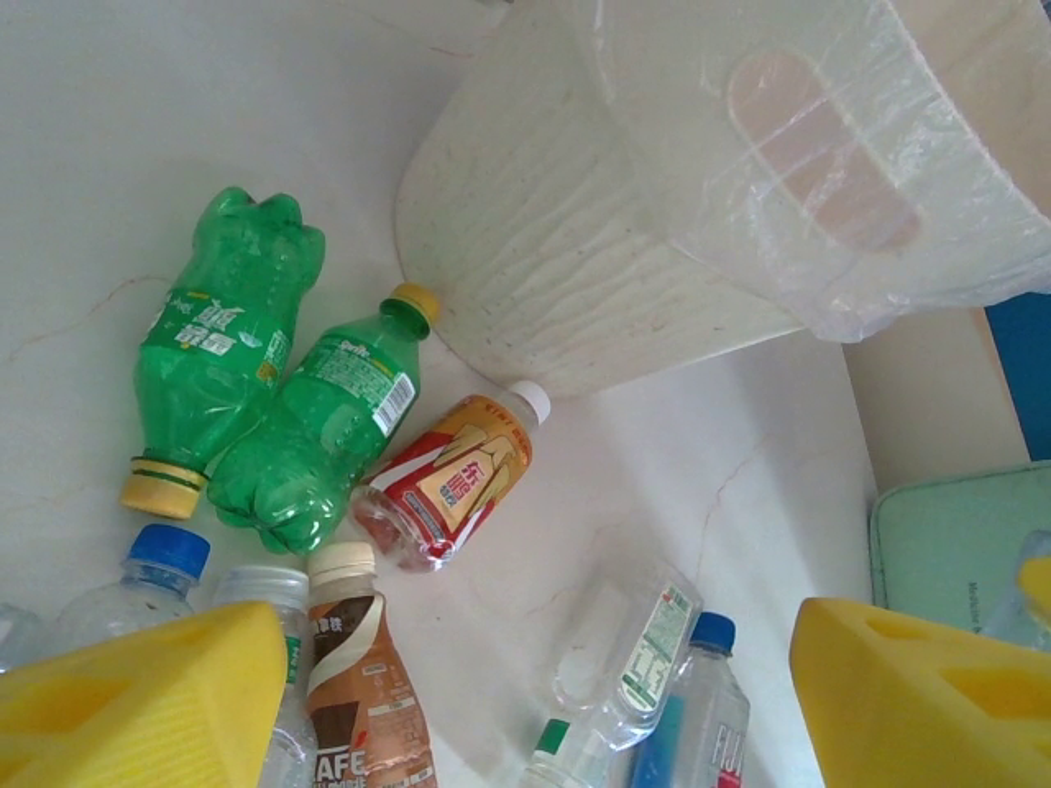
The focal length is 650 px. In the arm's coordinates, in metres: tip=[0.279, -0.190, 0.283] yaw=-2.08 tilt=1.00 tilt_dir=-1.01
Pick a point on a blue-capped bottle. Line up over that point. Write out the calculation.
Blue-capped bottle: at (166, 558)
Where the gripper would land: (190, 644)
Gap right in the picture ≈ -0.020 m
Gap up in the picture ≈ 0.034 m
Picture right, in the arm's axes = (cos(yaw), sin(yaw)) = (cos(-2.08), sin(-2.08)) = (-0.487, -0.873)
Picture up, in the arm's axes = (-sin(yaw), cos(yaw)) = (0.873, -0.487)
Move = gap right · picture right + gap up · picture up = -0.020 · (-0.487, -0.873) + 0.034 · (0.873, -0.487) = (0.039, 0.001) m
Goal = tip + move = (0.279, -0.190) + (0.039, 0.001) = (0.318, -0.189) m
Distance to move = √(0.039² + 0.001²) = 0.039 m
Lined up to begin with (within 0.02 m)? 0.039 ≥ 0.02, so no
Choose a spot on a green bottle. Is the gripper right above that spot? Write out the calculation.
Green bottle: at (214, 353)
Where the gripper would land: (190, 644)
Gap right in the picture ≈ -0.020 m (as if seen from straight overhead; perspective puts the point's pixel right of the landing spot)
Gap up in the picture ≈ 0.118 m
Picture right, in the arm's axes = (cos(yaw), sin(yaw)) = (cos(-2.08), sin(-2.08)) = (-0.487, -0.873)
Picture up, in the arm's axes = (-sin(yaw), cos(yaw)) = (0.873, -0.487)
Move = gap right · picture right + gap up · picture up = -0.020 · (-0.487, -0.873) + 0.118 · (0.873, -0.487) = (0.113, -0.040) m
Goal = tip + move = (0.279, -0.190) + (0.113, -0.040) = (0.392, -0.230) m
Distance to move = √(0.113² + (-0.040)²) = 0.120 m
Lined up (within 0.02 m)? 0.120 ≥ 0.02, so no
